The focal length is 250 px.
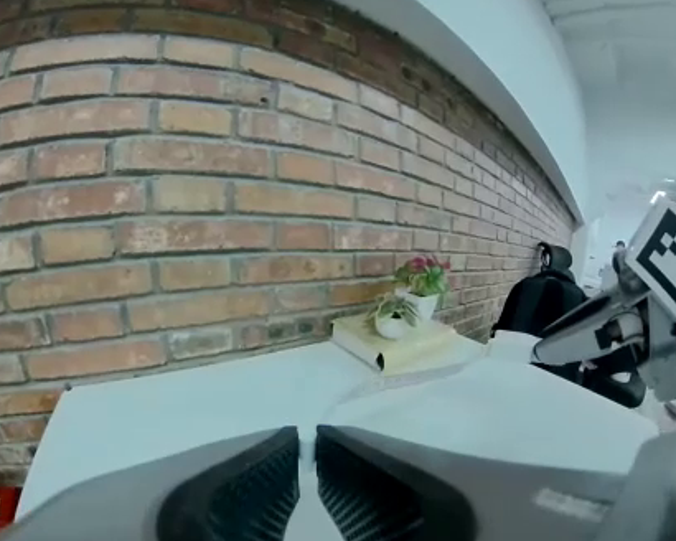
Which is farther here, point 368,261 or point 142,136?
point 368,261

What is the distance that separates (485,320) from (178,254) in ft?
3.73

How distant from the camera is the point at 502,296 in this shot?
107.6 centimetres

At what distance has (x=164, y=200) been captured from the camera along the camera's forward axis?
0.30m

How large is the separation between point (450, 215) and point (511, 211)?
0.54 meters

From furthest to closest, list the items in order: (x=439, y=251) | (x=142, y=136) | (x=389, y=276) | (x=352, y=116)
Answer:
(x=439, y=251) > (x=389, y=276) > (x=352, y=116) > (x=142, y=136)

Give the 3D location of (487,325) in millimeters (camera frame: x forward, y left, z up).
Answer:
(1030, -670, -228)

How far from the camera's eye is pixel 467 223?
76.5 centimetres

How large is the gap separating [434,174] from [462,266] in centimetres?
31.8

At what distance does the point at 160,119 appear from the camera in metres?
0.28

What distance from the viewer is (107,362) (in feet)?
0.86

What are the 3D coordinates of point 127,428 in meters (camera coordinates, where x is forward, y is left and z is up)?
(0.193, 0.245, -0.181)

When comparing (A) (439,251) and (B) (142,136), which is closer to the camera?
(B) (142,136)

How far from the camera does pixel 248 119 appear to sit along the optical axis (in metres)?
0.35

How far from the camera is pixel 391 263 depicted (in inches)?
22.85

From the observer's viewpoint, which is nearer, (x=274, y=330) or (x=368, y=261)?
(x=274, y=330)

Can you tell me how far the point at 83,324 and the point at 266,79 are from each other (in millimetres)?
471

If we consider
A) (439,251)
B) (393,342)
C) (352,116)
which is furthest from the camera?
(439,251)

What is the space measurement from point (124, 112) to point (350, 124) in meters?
0.38

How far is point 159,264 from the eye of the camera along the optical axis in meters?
0.30

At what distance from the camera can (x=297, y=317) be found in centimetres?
45.2

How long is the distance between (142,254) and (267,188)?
0.707 ft

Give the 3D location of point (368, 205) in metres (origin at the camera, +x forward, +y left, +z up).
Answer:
(0.512, -0.063, 0.133)
